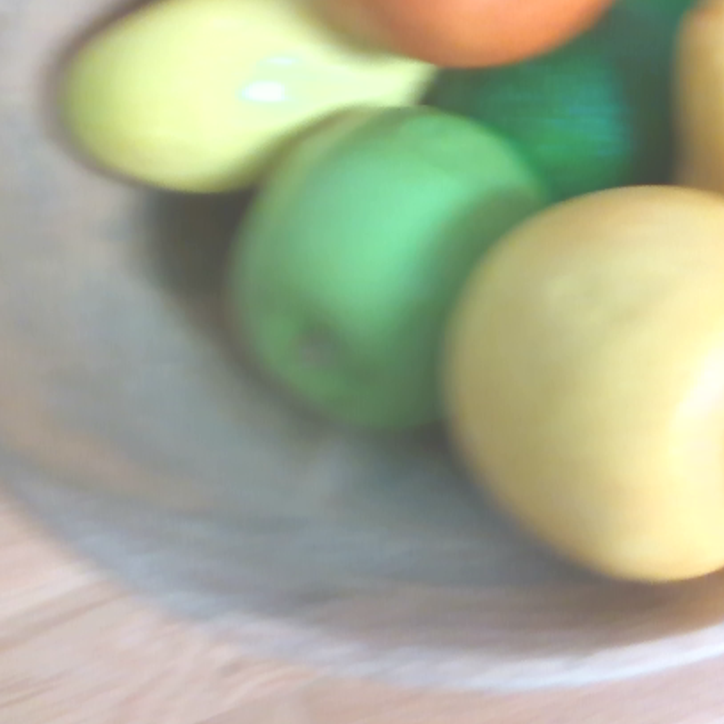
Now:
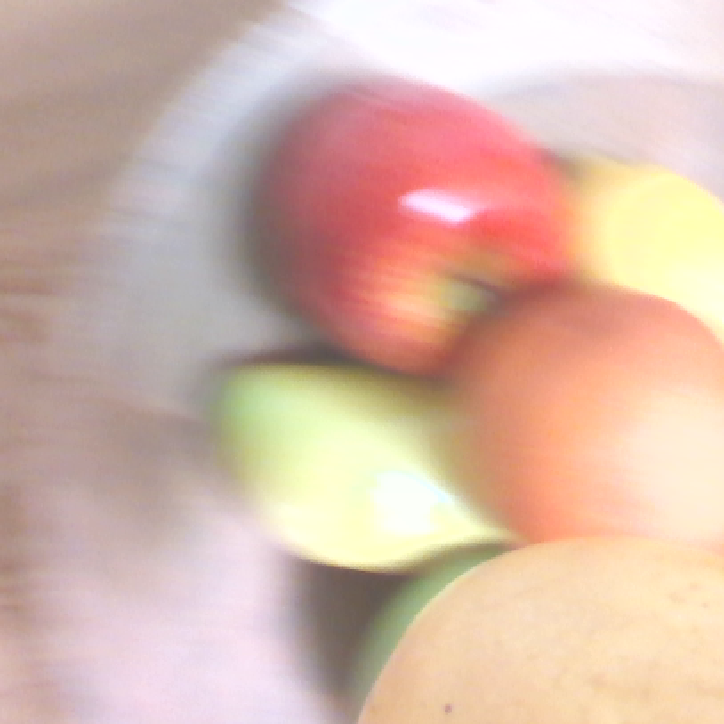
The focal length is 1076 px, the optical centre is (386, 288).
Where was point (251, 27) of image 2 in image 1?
out of view
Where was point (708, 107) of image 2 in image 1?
out of view
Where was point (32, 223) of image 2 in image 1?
out of view
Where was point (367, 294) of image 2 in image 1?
out of view
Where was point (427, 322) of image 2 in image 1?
out of view
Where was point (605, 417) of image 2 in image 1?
out of view
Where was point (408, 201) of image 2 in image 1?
out of view
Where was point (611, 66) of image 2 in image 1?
out of view
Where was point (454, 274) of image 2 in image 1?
out of view
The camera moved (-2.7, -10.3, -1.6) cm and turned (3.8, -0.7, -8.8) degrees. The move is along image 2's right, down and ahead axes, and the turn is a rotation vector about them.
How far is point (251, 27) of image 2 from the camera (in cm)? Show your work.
Same point in image 1: out of view, so can't triangulate
Depth by eye ≈ 30.9 cm
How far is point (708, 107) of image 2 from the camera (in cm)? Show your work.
Same point in image 1: out of view, so can't triangulate
Depth by eye ≈ 31.0 cm
